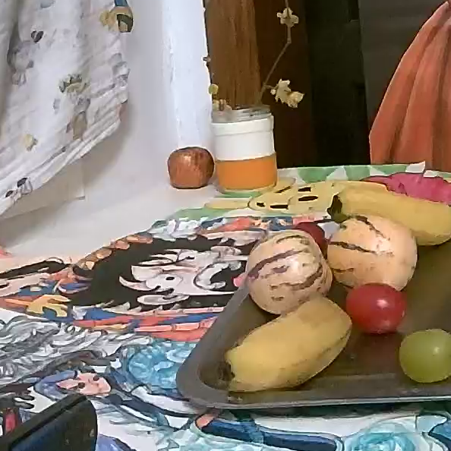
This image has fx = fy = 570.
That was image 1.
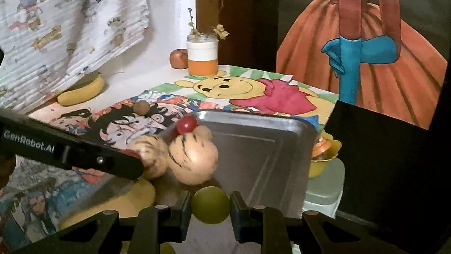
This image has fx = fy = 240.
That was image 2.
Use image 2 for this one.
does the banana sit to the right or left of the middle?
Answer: left
